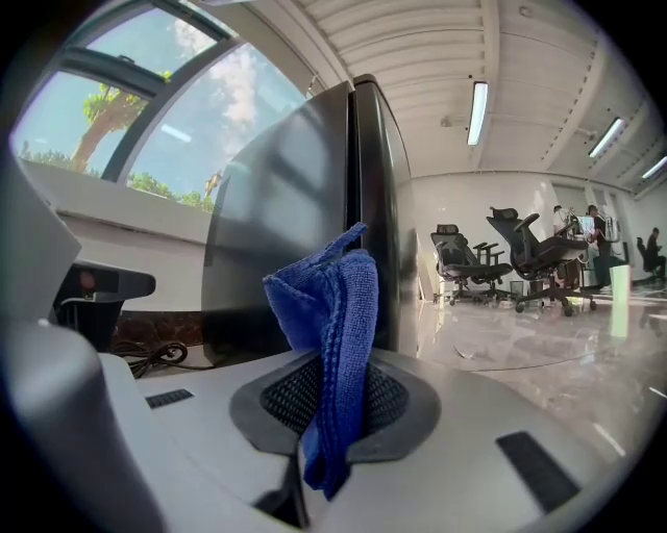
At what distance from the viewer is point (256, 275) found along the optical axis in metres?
0.16

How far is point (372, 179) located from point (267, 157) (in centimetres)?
18.8

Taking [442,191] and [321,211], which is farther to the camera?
[442,191]

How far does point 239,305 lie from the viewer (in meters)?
0.17

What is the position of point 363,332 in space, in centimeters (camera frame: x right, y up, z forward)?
(1.3, -3.2, 7.4)

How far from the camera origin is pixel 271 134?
21.1 centimetres

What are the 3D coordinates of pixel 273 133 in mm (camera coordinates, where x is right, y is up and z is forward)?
(-108, 227, 208)

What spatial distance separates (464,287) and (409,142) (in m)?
2.75

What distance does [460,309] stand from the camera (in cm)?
121.5

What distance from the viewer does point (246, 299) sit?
0.531 ft

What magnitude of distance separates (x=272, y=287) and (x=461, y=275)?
2028mm

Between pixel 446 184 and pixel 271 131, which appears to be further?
pixel 446 184

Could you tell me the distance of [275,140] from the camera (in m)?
0.20

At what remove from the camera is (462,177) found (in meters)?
2.67

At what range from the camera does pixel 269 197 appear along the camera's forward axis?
162 mm

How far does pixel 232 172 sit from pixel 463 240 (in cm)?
279.1

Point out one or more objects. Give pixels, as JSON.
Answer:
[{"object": "blue cloth", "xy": [335, 298]}]
